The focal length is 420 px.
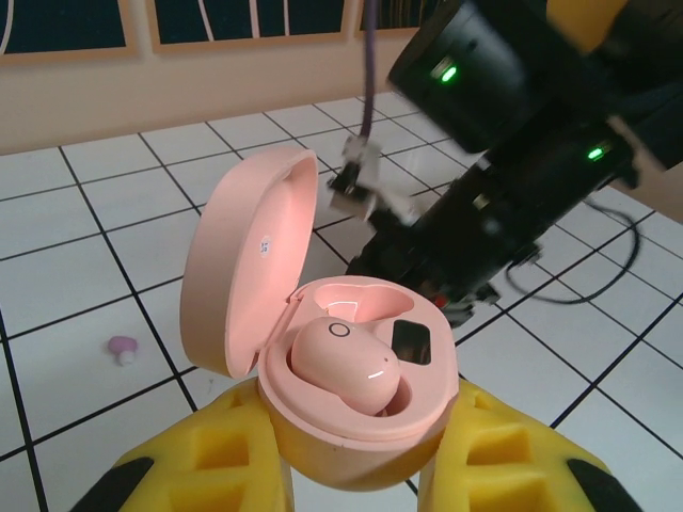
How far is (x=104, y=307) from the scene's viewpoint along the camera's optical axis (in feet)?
1.205

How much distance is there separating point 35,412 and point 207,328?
1.033 ft

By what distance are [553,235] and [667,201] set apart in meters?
0.286

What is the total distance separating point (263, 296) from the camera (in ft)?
0.319

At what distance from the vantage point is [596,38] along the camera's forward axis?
2.235 feet

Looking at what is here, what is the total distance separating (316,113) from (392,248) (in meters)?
0.553

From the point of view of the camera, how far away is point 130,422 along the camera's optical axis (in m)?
0.297

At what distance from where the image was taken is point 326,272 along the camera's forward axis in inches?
17.23

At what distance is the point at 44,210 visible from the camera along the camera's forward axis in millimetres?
449

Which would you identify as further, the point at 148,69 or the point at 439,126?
the point at 148,69

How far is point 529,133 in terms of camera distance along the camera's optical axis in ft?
0.705

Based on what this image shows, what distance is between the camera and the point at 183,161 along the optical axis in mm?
556

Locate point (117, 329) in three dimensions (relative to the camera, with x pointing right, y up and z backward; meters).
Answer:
(-0.187, -0.060, -0.354)

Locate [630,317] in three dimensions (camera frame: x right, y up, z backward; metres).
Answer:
(0.312, -0.063, -0.449)

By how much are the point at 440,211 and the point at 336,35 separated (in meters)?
0.593

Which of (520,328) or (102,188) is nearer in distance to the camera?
(520,328)

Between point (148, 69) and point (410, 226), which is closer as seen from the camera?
point (410, 226)

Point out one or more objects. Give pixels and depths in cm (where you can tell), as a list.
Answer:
- open pink charging case (320, 448): 6.9 cm
- lid (245, 267)
